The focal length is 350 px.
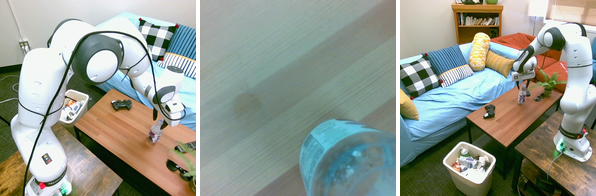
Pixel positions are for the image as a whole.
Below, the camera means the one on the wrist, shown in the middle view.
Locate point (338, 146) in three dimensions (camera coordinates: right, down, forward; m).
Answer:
(0.023, 0.027, 0.199)

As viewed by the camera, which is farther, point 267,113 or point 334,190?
point 267,113

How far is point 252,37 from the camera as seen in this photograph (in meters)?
0.30

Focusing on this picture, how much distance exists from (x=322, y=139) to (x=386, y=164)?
0.06 meters

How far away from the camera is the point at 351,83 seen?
31.2 cm

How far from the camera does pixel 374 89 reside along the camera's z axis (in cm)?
31.4

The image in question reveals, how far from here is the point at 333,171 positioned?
18.8 centimetres

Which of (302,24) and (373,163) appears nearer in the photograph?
(373,163)

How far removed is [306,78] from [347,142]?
121 mm

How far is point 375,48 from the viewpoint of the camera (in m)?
0.31

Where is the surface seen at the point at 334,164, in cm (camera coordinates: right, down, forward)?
(2.0, 3.6, 19.0)

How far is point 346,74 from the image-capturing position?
312 mm

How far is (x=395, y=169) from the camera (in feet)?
0.57

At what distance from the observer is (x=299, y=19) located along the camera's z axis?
1.013ft

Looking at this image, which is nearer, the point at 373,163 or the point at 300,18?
the point at 373,163

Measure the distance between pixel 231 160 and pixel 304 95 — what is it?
0.276ft
